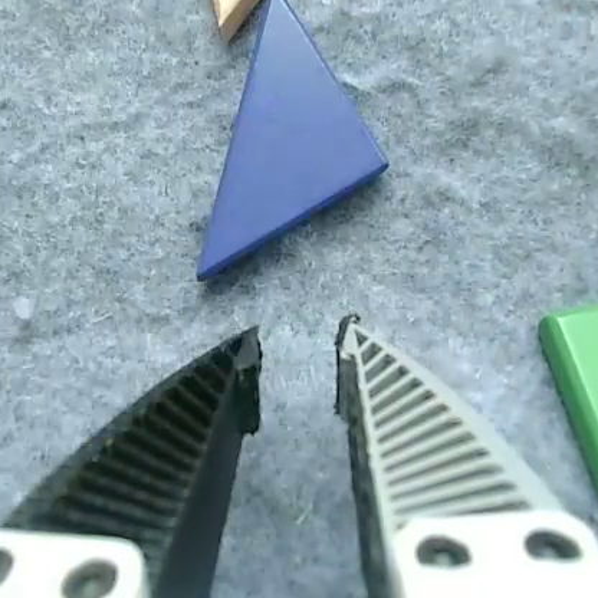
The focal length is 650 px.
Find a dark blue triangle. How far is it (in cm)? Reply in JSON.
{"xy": [302, 151], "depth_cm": 13.7}
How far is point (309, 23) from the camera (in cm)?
14.9
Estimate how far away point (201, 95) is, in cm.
14.9
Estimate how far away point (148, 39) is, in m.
0.152
